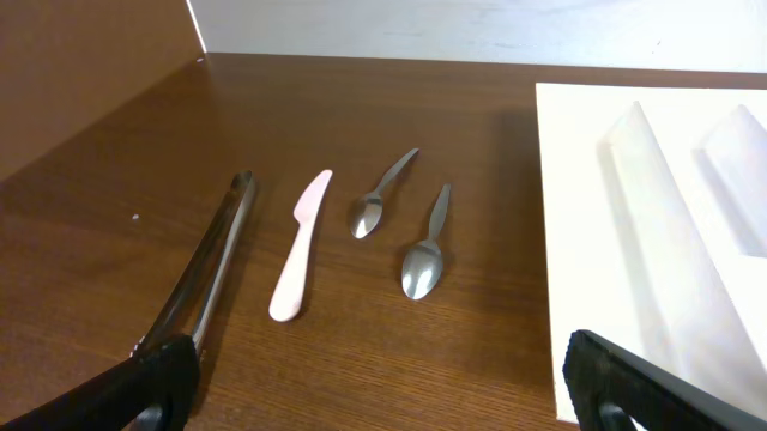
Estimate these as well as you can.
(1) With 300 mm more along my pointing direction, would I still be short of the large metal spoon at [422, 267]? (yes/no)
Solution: No.
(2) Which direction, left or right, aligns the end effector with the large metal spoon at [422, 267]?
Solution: Right.
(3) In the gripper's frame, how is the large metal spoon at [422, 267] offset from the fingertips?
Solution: Right by 27 mm, then down by 80 mm, then forward by 159 mm.
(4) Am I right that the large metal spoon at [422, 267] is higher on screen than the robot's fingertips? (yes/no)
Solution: Yes.
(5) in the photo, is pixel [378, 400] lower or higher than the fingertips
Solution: Lower.
